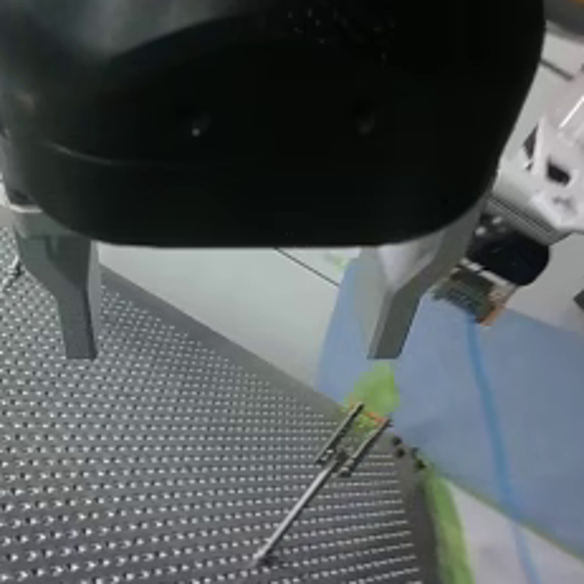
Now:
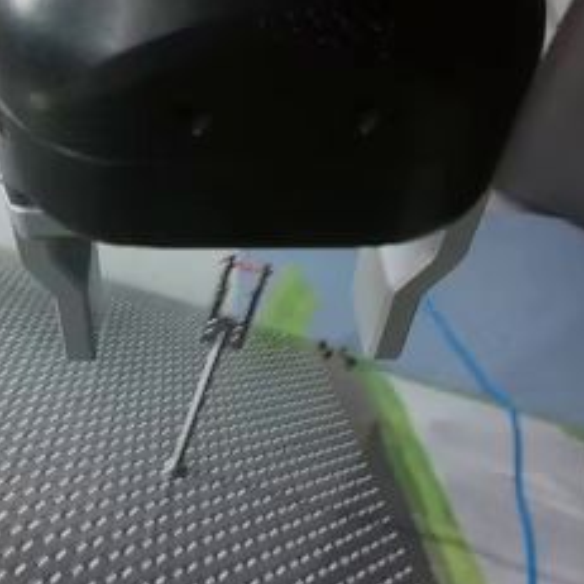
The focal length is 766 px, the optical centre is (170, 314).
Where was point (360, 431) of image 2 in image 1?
[419, 543]
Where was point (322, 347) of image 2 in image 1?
[396, 444]
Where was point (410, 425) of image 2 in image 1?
[463, 546]
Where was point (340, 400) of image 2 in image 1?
[405, 506]
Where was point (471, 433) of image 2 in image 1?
[515, 563]
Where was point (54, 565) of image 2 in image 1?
out of view
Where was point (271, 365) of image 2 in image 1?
hidden
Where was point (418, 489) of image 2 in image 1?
out of view
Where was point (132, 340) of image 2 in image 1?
[235, 407]
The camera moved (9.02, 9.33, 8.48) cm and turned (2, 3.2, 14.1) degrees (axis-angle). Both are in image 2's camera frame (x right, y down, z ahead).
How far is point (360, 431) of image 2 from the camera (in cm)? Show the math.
Match in image 1: (419, 543)
Lens distortion: small
Corrected for the turn = (419, 543) rotated by (-2, -3.2, -14.1) degrees = (426, 506)
Parallax in y = 506 - 431 = 75 px
Pixels from centre = 506 - 314 = 192 px
Depth = (focal length * move down - pixels from centre * move ahead) / parallax = (766 * 9.33 - 192 * 8.48) / 75 = (7146.78 - 1628.16) / 75 = 5518.62 / 75 = 73.6 cm
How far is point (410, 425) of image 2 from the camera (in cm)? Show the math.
Match in image 1: (463, 546)
Lens distortion: small
Corrected for the turn = (463, 546) rotated by (-2, -3.2, -14.1) degrees = (468, 497)
Parallax in y = 497 - 425 = 72 px
Pixels from centre = 497 - 314 = 183 px
Depth = (focal length * move down - pixels from centre * move ahead) / parallax = (766 * 9.33 - 183 * 8.48) / 72 = (7146.78 - 1551.84) / 72 = 5594.94 / 72 = 77.7 cm
